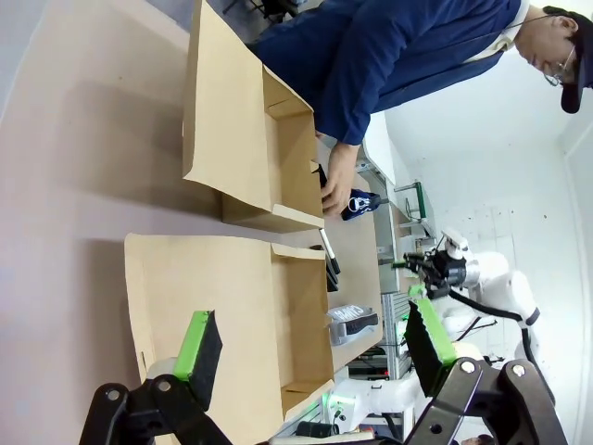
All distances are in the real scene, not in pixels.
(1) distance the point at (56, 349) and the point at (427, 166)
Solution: 3794 millimeters
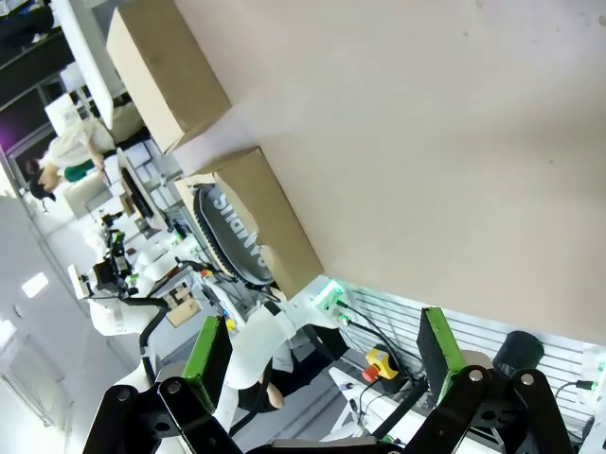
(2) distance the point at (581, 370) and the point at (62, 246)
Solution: 6415 millimeters
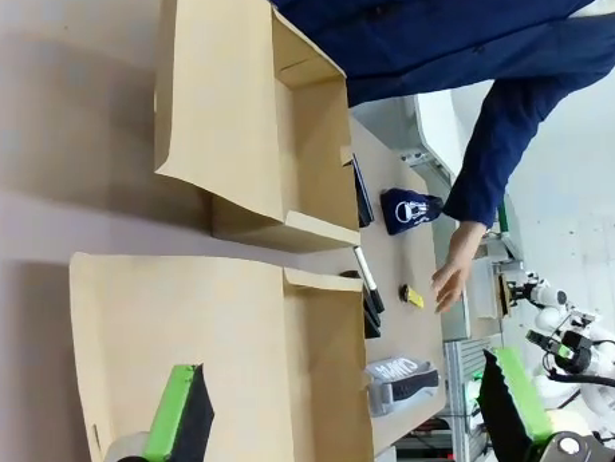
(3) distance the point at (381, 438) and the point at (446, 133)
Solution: 1235 millimeters
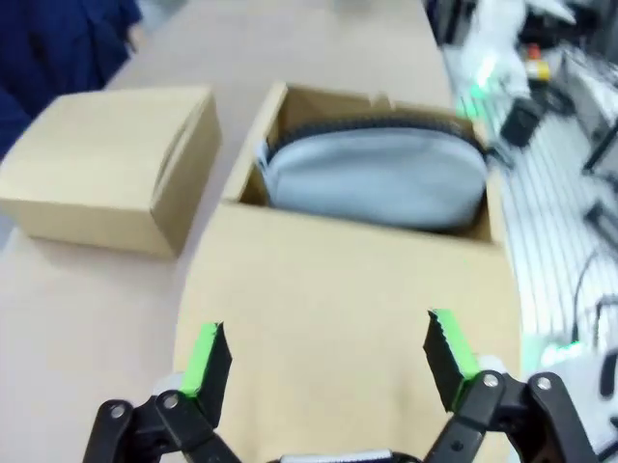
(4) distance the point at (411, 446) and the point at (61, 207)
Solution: 354 millimeters
